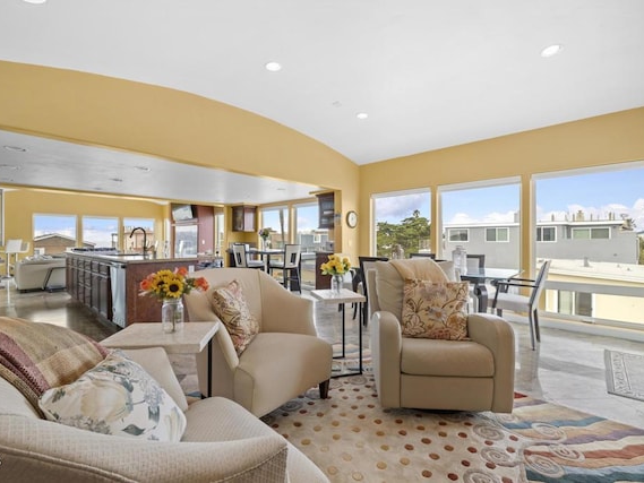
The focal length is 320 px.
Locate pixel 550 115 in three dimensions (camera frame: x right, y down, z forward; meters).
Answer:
(2.96, -1.63, 4.27)

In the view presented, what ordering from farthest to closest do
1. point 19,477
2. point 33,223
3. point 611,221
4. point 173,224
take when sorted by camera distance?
1. point 173,224
2. point 33,223
3. point 611,221
4. point 19,477

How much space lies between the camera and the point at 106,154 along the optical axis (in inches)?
161

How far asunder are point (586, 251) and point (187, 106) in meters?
5.58

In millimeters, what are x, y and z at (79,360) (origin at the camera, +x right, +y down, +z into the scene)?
(-779, 382, 1024)

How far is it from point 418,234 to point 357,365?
142 inches

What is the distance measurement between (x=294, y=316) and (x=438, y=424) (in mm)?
1193

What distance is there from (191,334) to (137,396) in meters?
0.81

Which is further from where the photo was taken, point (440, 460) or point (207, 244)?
point (207, 244)

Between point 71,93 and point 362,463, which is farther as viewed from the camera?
point 71,93

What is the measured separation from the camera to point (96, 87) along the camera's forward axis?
3.43 m

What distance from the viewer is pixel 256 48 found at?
10.0ft

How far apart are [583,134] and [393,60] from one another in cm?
294

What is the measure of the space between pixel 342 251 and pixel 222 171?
2.85 metres

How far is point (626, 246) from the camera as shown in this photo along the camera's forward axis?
4185 millimetres

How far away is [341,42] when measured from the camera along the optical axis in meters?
2.96

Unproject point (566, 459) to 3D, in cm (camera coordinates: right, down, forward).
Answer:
(132, 118, 178)

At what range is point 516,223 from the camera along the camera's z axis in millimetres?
4941

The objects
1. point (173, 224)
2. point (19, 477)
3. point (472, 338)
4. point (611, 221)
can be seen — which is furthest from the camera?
point (173, 224)

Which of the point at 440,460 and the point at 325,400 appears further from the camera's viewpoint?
the point at 325,400

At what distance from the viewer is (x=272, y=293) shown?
2579 millimetres

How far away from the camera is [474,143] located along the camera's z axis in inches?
207

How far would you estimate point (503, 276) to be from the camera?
3.82 meters
